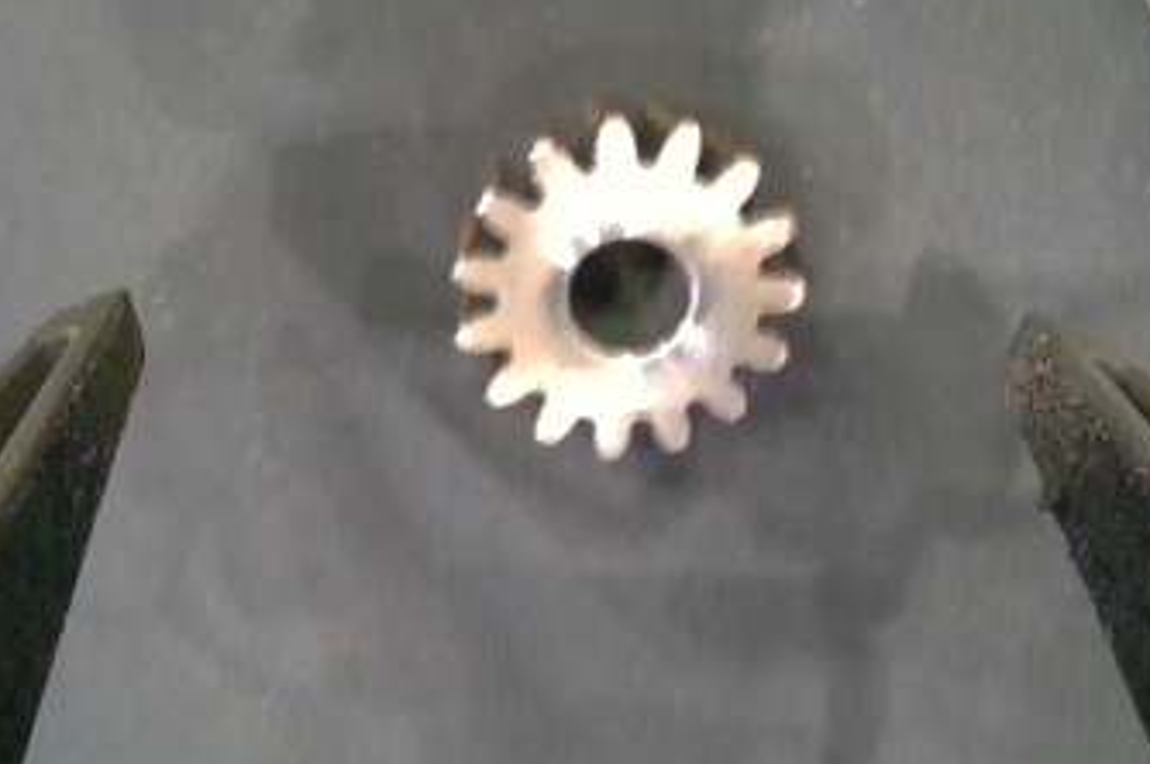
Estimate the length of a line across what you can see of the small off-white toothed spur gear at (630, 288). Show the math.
Physical span ≈ 3.7 cm
Opposite edges: (500, 184), (734, 371)
Apparent span = √((734 − 500)² + (371 − 184)²) = 300 px
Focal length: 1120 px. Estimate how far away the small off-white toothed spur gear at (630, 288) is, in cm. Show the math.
Distance = focal length × physical span / apparent span = 1120 × 3.7 / 300 = 13.8 cm
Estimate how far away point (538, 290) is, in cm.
13.5
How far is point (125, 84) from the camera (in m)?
0.151
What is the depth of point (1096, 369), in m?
0.109
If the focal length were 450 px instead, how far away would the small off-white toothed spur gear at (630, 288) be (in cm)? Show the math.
Distance = focal length × physical span / apparent span = 450 × 3.7 / 300 = 5.5 cm
